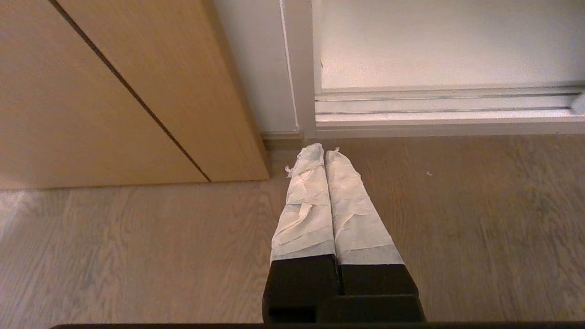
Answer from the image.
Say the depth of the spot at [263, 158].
68.9cm
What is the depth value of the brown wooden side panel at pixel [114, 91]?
45.9cm
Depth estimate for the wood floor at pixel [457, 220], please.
70.7cm
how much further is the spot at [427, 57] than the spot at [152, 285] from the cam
11.5cm
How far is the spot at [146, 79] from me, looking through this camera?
43.6cm
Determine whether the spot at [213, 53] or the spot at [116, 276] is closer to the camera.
the spot at [213, 53]
